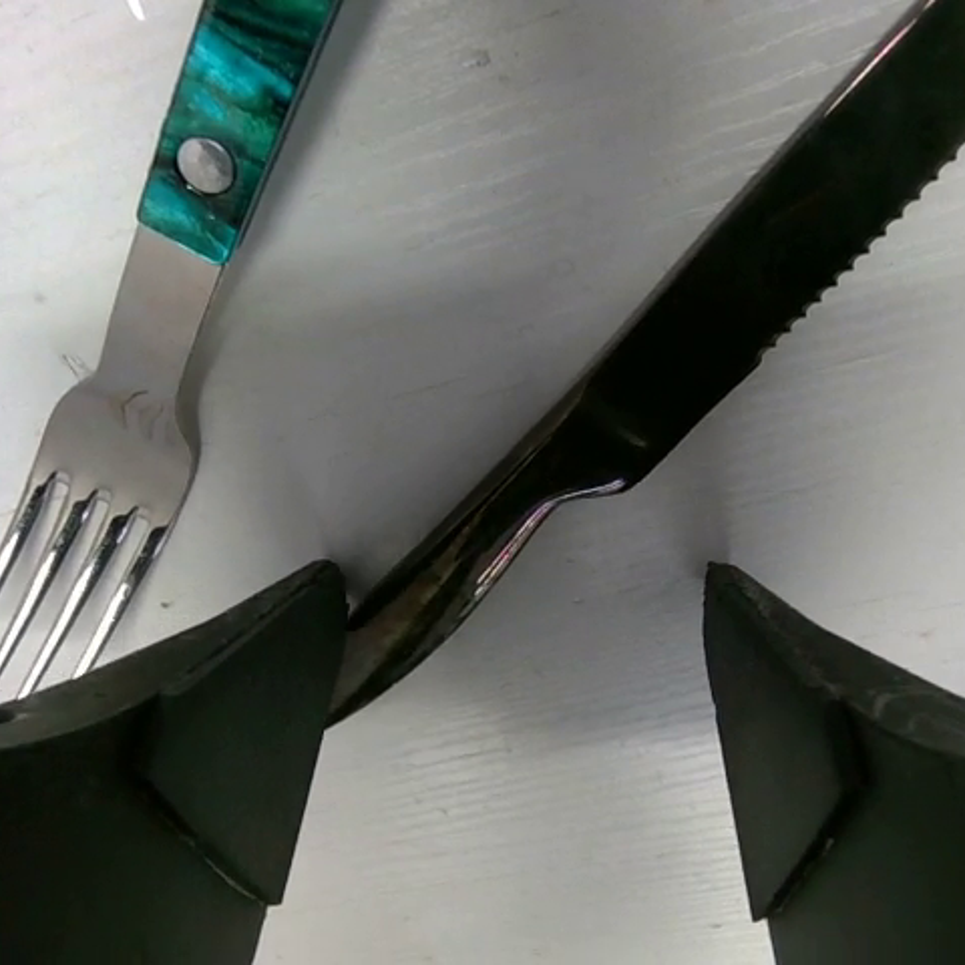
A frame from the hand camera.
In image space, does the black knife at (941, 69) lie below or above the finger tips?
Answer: In the photo, the black knife at (941, 69) is above the finger tips.
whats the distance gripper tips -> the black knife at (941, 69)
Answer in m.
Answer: Something like 0.102 meters.
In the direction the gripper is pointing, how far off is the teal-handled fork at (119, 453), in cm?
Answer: About 0.6 centimeters.
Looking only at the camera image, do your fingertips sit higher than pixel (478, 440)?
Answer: No.
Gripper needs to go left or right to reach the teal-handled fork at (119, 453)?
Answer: Left, that's it.
